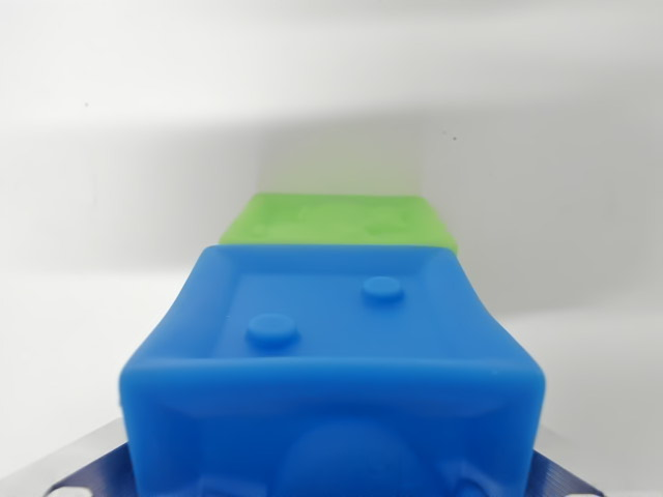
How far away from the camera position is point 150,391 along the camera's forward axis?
6.8 centimetres

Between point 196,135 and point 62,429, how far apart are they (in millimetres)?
120

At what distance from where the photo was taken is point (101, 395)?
18.8 cm

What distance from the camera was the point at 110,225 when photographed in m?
0.169

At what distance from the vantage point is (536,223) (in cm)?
16.6

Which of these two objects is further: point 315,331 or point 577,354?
point 577,354

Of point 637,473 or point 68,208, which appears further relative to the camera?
point 637,473

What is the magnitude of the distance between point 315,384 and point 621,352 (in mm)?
149

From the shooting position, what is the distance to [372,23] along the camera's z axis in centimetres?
15.0

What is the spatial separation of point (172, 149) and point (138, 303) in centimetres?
5.4

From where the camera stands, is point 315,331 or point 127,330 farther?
point 127,330

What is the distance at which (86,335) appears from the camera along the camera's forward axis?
181 millimetres

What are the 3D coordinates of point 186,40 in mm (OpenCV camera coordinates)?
(-44, -60, 152)

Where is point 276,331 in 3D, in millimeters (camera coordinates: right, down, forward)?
(-9, 12, 74)

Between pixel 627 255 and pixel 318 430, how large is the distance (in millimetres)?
138

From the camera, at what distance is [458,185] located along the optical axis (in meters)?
0.163

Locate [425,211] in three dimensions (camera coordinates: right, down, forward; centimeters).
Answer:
(2.6, -1.2, 15.8)

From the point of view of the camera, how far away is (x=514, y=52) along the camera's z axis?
152mm

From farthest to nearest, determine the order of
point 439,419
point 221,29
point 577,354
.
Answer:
point 577,354, point 221,29, point 439,419

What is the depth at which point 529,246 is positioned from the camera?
169mm

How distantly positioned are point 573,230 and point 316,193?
8.2 cm

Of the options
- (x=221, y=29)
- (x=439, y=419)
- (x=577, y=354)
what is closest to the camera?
(x=439, y=419)
